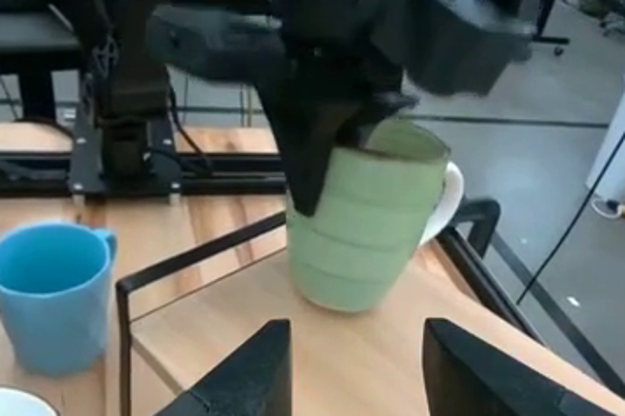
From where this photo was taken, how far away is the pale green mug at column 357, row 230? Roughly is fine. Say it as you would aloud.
Thirty-one centimetres
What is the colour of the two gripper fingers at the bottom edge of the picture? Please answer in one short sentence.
The gripper fingers are black.
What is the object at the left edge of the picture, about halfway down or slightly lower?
It is a blue mug with a handle.
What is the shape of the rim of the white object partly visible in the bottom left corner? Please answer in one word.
Round
